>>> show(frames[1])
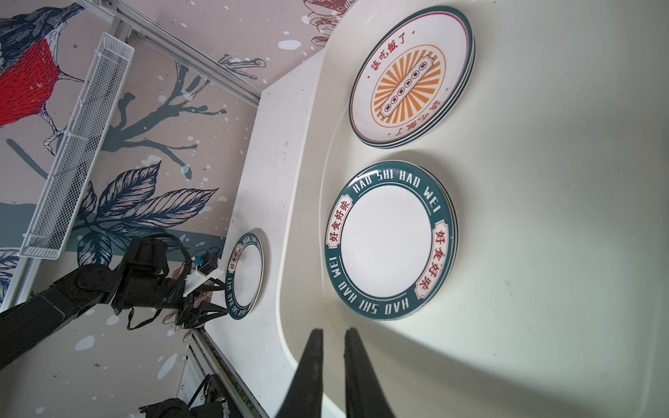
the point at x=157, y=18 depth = 59.1 cm.
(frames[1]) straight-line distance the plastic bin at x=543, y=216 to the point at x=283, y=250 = 27.7 cm.
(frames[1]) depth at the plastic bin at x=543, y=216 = 20.3 cm.
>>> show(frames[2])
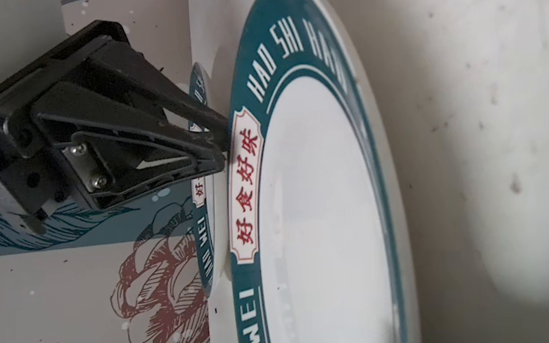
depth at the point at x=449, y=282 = 8.4 cm.
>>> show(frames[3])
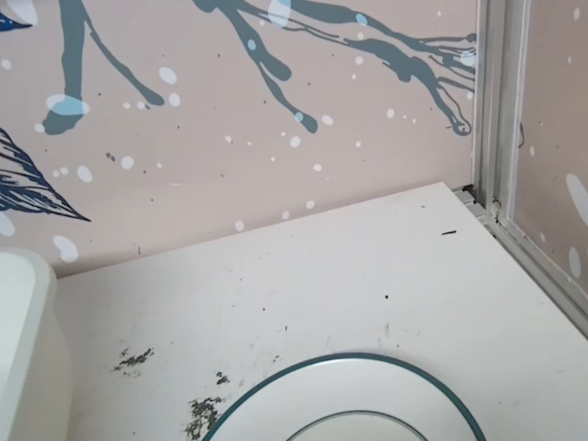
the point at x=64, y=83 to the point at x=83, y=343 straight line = 20.6 cm.
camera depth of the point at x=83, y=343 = 41.9 cm.
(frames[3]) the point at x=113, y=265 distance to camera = 50.8 cm.
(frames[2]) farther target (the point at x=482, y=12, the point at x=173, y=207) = The point at x=173, y=207.
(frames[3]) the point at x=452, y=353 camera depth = 32.3 cm.
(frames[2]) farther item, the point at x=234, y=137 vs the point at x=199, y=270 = The point at x=199, y=270.
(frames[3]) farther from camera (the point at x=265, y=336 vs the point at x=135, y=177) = The point at x=135, y=177.
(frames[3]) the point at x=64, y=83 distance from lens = 45.1 cm.
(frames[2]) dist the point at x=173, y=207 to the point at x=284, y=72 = 50.9 cm.
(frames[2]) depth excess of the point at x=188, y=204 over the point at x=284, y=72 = 48.9 cm.
